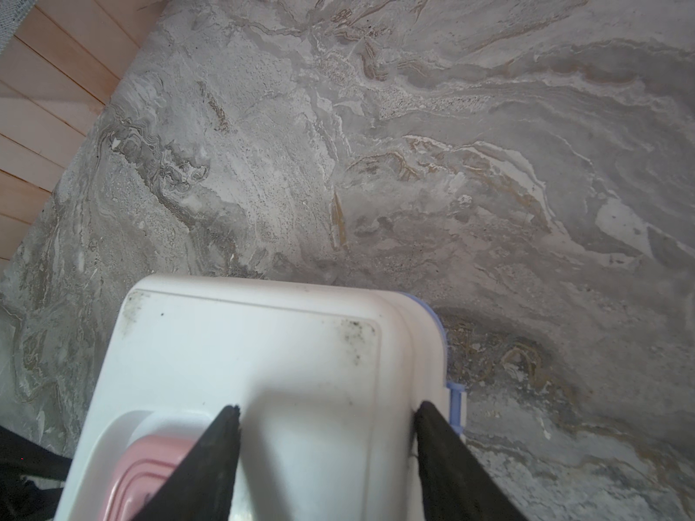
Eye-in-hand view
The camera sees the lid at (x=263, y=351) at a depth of 3.9 inches.
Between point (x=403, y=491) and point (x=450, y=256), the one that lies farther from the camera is point (x=450, y=256).
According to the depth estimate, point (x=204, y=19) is 17.0 inches from the camera.
